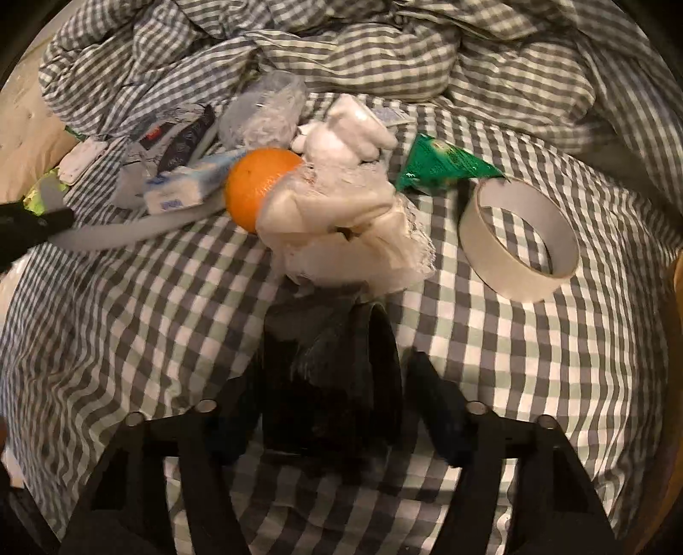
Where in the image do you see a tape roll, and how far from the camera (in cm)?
(519, 239), 15.4 cm

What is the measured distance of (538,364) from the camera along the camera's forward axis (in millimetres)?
111

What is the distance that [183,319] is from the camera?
128 mm

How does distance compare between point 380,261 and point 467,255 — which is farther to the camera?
point 467,255

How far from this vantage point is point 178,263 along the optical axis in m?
0.146

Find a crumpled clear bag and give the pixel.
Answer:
(342, 214)

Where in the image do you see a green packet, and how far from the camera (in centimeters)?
(439, 167), 13.7 centimeters

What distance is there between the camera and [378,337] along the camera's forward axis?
0.099 meters

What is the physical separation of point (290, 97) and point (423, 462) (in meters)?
0.274

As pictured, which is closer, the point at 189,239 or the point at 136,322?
the point at 136,322

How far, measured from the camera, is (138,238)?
0.153 m

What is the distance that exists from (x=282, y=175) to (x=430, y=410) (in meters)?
0.132

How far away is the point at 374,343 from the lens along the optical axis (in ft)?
0.322

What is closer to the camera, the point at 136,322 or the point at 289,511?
the point at 289,511

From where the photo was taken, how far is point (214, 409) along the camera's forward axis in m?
0.070

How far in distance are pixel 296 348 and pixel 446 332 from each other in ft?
0.246

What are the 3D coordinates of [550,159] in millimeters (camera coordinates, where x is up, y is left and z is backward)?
(133, -218, -188)

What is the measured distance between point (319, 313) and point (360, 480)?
76 millimetres

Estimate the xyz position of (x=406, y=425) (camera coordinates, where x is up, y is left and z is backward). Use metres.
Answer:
(-0.061, -0.028, -0.102)

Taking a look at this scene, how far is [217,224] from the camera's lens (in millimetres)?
161
